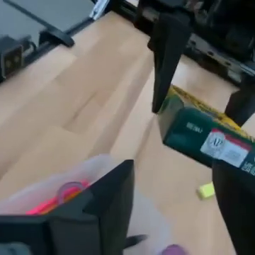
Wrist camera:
- Would the gripper have to move left or right to meet the tiny yellow eraser at x=206, y=190?
= right
- Would the gripper have to move left or right to meet the crayon box at x=214, y=142?
= right
- Quick one: in the hand's frame, is the tiny yellow eraser at x=206, y=190 up or down from the tool line, and how far in inches?
= 6.7 down
- how much further forward from fingertips to the tiny yellow eraser at x=206, y=190
In inches, please. Just the number.
= 8.5
- What distance along the pointing axis separates the jaws from the crayon box at x=214, y=142 in inches? Just the number.
= 1.3
